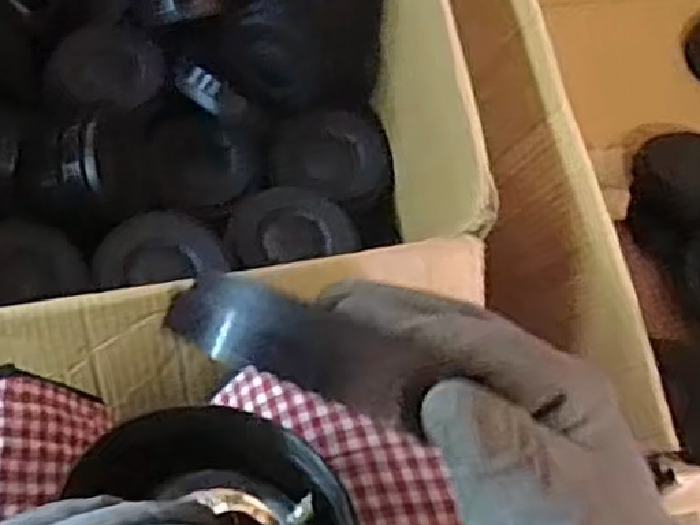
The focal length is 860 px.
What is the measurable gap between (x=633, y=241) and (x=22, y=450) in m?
0.782

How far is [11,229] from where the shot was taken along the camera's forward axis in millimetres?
687

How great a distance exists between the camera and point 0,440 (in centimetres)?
40.4

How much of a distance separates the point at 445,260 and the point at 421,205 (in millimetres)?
183

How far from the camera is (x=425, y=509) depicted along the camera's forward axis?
420 millimetres

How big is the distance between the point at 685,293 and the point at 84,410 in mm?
723

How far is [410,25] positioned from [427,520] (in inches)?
19.96

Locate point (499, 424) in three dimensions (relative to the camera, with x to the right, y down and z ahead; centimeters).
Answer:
(4.4, 5.0, 28.4)

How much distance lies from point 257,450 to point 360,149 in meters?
0.528

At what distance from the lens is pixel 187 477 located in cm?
39.3

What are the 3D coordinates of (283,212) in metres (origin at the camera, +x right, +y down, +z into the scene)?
(-0.064, -0.047, 0.805)

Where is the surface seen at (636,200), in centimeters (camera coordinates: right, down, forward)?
(31.2, -7.2, 105.2)

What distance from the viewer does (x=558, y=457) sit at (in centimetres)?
29.6

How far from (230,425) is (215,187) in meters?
0.457

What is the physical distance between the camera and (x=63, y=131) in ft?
2.324

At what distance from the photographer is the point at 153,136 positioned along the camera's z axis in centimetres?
80.9

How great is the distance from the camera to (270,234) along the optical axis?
79.4 cm

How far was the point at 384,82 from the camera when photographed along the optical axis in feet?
2.936
